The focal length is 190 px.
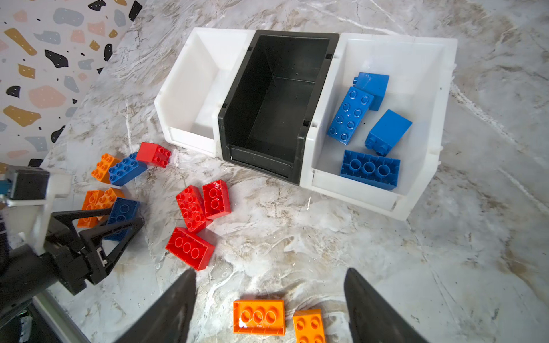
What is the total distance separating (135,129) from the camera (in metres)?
0.407

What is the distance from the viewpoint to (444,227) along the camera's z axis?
0.220 metres

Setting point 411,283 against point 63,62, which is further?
point 63,62

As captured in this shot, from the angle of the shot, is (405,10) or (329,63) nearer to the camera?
(329,63)

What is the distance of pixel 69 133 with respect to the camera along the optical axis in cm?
46.4

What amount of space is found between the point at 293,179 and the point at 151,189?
26.8cm

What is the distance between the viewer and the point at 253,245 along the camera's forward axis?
0.271 meters

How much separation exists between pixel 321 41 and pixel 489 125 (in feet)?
0.759

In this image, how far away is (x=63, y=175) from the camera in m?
0.232

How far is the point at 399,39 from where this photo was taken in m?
0.217

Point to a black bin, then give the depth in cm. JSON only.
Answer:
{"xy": [237, 119], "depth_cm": 27.9}

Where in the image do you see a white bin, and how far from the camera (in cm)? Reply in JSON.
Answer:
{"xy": [178, 89], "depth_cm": 31.6}

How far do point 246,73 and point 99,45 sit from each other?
0.563 m

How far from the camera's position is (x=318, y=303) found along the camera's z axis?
23.1 cm

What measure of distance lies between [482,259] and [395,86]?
0.214 metres

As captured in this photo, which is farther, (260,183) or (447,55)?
(260,183)

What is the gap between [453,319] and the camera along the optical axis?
19.6cm

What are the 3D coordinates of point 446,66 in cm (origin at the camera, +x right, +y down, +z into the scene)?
(17.9, -9.9, 19.5)

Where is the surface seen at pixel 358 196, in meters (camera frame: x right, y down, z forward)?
(0.101, 0.029, 0.218)
